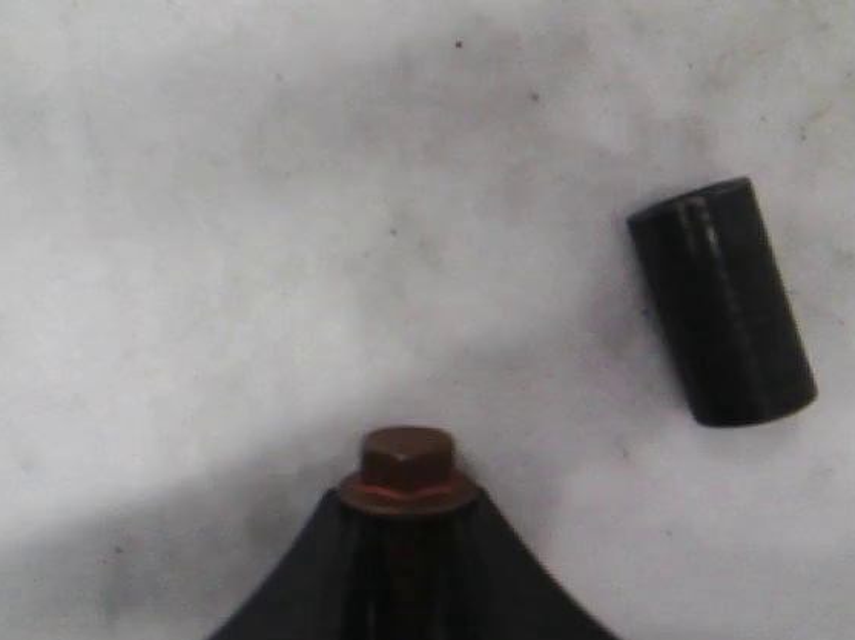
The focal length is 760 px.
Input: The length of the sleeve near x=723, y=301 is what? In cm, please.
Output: Somewhere around 3.2 centimeters.
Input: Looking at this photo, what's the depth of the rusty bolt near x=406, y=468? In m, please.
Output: Looks like 0.107 meters.
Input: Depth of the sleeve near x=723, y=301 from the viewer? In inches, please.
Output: Its depth is about 3.9 inches.
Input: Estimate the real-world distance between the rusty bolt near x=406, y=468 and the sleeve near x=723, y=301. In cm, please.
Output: They're about 4.8 centimeters apart.
